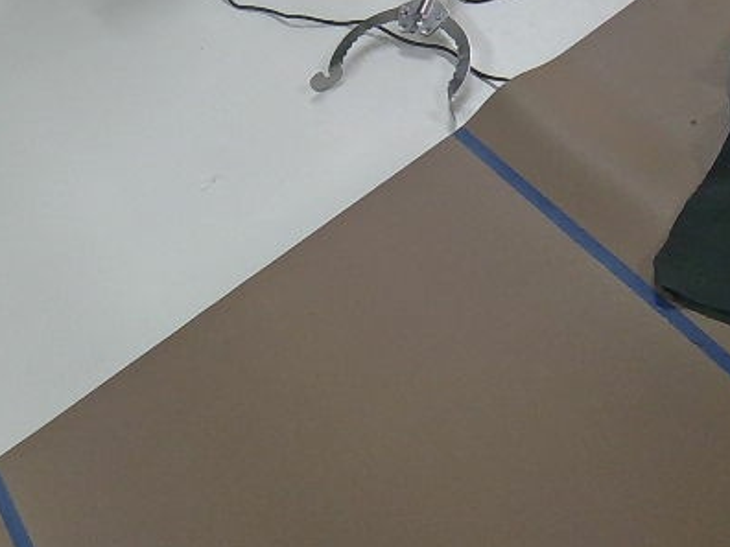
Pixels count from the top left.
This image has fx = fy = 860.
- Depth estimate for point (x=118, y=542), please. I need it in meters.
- Depth: 0.530 meters.
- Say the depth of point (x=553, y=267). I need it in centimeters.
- Roughly 56.1 centimeters.
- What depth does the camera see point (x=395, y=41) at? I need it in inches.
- Roughly 33.5 inches from the viewpoint.
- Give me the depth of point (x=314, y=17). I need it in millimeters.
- The depth is 898 millimeters.
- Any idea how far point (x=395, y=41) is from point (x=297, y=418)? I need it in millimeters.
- Estimated: 450 millimeters.
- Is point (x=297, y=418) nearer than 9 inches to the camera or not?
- no
